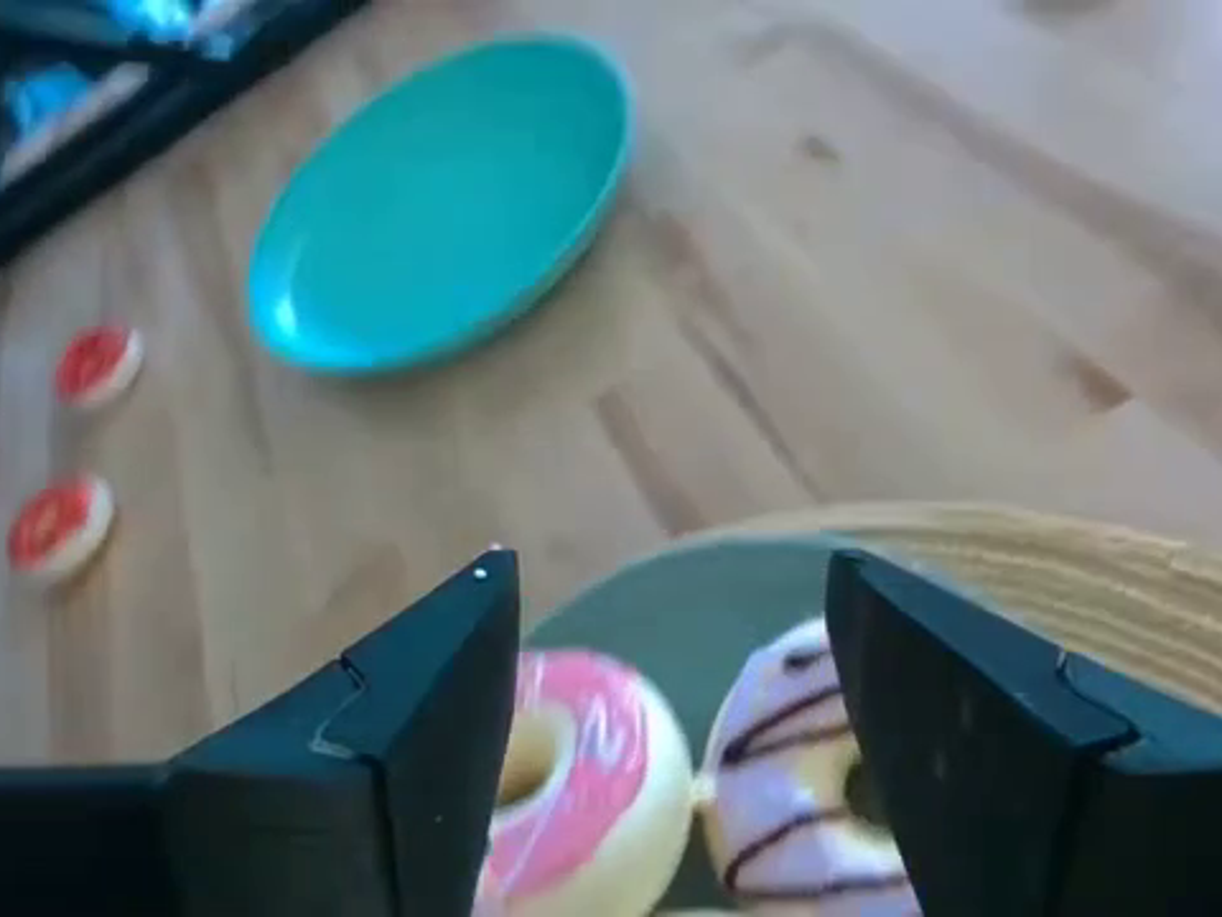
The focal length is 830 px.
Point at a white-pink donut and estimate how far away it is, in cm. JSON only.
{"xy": [805, 862], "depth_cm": 17.3}
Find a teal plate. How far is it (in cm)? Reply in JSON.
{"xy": [439, 212], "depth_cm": 39.6}
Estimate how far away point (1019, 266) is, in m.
0.264
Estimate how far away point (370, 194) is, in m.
0.419
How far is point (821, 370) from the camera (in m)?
0.273
